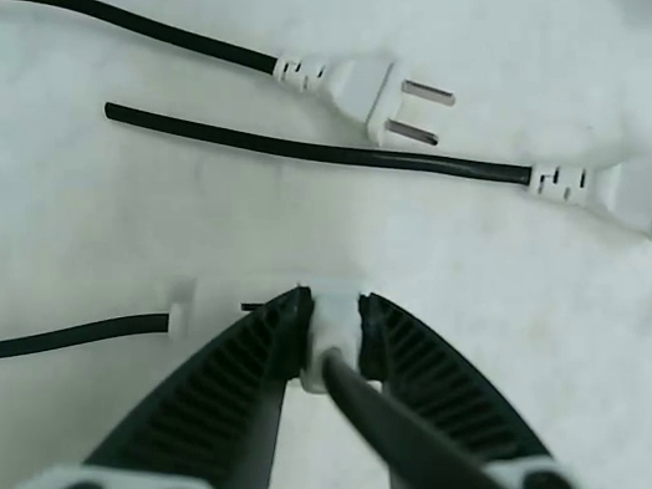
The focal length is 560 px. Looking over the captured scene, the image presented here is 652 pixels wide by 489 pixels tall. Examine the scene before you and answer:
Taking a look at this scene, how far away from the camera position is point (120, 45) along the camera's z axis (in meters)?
0.175

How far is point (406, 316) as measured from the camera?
0.123 m

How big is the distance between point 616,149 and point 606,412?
0.238 feet

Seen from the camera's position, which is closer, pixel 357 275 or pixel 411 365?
pixel 411 365

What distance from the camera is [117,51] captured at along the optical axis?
0.175 meters

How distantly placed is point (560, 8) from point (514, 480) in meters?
0.139

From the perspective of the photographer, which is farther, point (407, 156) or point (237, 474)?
point (407, 156)

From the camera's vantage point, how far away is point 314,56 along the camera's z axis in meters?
0.169

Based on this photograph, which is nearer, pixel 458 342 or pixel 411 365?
pixel 411 365

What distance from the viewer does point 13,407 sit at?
6.61 inches

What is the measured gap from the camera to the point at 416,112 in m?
0.163

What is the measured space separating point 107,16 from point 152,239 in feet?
0.230

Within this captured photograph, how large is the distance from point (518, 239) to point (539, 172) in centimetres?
2.0

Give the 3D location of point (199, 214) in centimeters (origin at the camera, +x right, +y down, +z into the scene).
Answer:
(-3.7, -0.9, 16.8)

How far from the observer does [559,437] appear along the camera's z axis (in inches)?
6.04

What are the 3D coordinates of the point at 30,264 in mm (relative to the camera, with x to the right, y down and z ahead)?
(-88, 6, 172)

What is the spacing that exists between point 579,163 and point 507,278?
0.039 metres

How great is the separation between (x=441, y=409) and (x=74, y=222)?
126mm

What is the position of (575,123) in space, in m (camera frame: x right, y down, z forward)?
(0.071, -0.034, 0.159)

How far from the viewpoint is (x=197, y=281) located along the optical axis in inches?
6.56

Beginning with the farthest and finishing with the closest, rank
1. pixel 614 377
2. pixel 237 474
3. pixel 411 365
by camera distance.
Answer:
1. pixel 614 377
2. pixel 411 365
3. pixel 237 474

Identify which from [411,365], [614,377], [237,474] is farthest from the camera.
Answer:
[614,377]

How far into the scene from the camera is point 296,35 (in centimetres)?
17.0
